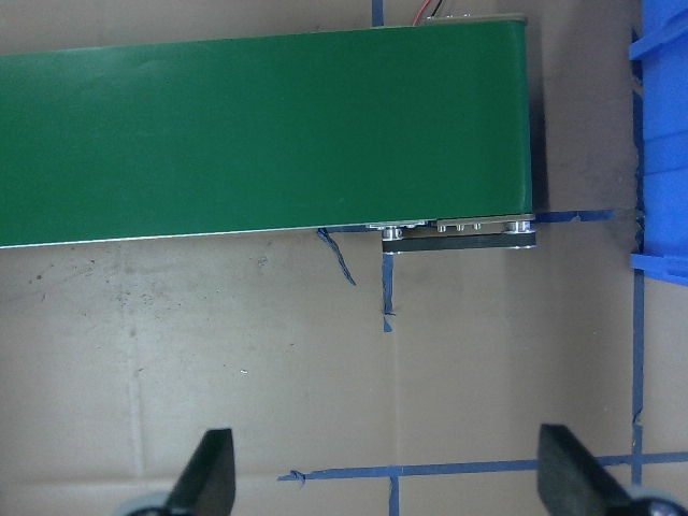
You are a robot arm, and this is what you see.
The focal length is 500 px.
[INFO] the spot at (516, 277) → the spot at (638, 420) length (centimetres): 18.7
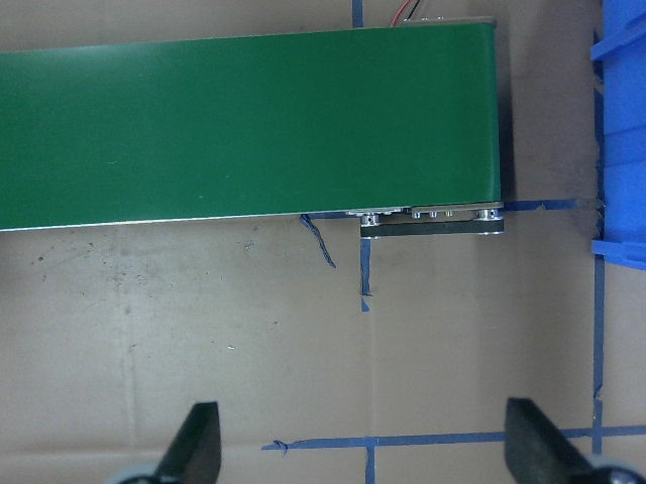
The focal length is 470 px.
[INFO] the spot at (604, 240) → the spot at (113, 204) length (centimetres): 46.4
